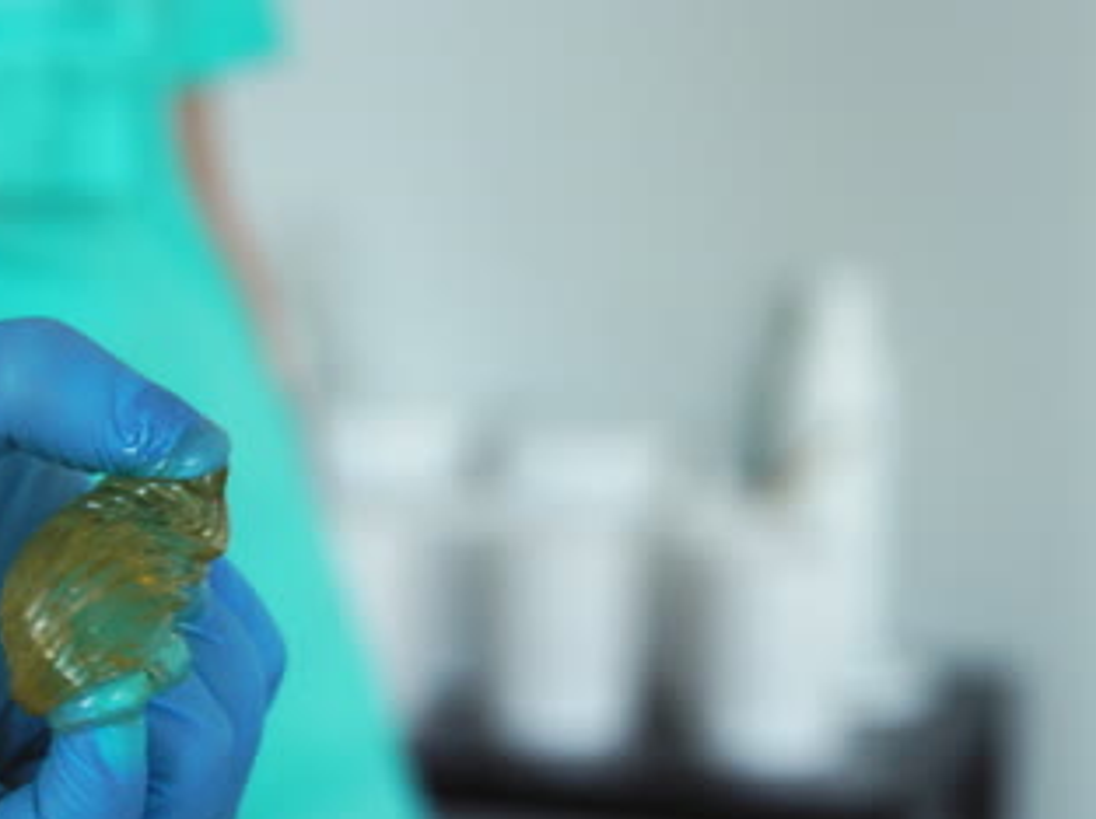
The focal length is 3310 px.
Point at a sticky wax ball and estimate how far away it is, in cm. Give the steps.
Position in the image: (110, 596)
Edges: (33, 712), (211, 474)
Apparent span = sqrt((211 - 33)**2 + (712 - 474)**2) = 297 px
Actual span ~ 5.1 cm
Depth = focal length * actual span / apparent span = 3310 * 5.1 / 297 = 56.8 cm
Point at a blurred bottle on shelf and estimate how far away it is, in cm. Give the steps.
Position in the image: (838, 470)
Edges: (814, 274), (877, 722)
Apparent span = sqrt((877 - 814)**2 + (722 - 274)**2) = 452 px
Actual span ~ 23.6 cm
Depth = focal length * actual span / apparent span = 3310 * 23.6 / 452 = 172.8 cm
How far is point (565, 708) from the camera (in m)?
1.696
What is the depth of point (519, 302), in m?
1.918
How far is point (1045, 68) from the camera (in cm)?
173.0
